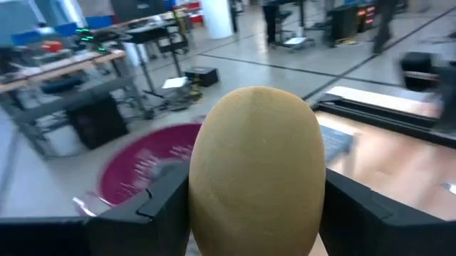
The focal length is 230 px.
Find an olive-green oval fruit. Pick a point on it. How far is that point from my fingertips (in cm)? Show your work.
Where the fingertips would meet: at (251, 170), depth ≈ 11.0 cm
Olive-green oval fruit: at (257, 180), depth ≈ 7.5 cm
Ahead = object depth - fingertip depth = 7.5 - 11.0 = -3.5 cm
Right of the fingertips ≈ -0.1 cm
Down from the fingertips ≈ -0.3 cm
Straight-line distance = sqrt(ahead^2 + right^2 + down^2) = sqrt((-3.5)^2 + (-0.1)^2 + (-0.3)^2) = 3.5 cm
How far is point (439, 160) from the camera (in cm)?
45.3
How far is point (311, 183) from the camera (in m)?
0.08
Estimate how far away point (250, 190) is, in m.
0.07
